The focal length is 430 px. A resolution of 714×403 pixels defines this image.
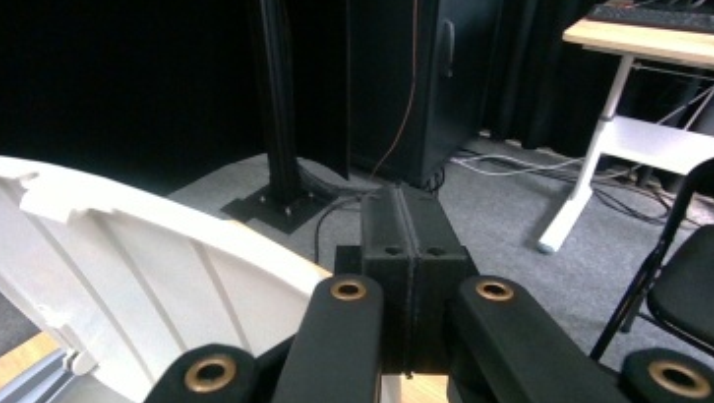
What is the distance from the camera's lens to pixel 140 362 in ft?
0.60

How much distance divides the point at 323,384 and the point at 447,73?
5.350ft

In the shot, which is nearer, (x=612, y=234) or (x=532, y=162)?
(x=612, y=234)

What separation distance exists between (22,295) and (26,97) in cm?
118.9

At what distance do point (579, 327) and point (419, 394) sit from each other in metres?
1.01

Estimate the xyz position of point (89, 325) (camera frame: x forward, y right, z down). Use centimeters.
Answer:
(17.6, -11.2, 5.2)

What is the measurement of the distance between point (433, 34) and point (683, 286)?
0.97 m

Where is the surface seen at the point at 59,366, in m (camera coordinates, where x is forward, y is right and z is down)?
(0.199, -0.141, 0.079)

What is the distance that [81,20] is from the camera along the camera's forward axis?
110.9 cm

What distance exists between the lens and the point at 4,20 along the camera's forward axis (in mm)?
984

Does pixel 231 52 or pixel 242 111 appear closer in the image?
pixel 231 52

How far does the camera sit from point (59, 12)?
1.06m

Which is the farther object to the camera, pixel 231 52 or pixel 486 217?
pixel 486 217

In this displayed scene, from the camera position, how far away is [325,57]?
1.46m

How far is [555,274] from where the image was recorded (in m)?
1.43

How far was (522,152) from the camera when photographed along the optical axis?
6.907 feet

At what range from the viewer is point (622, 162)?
187.3 centimetres
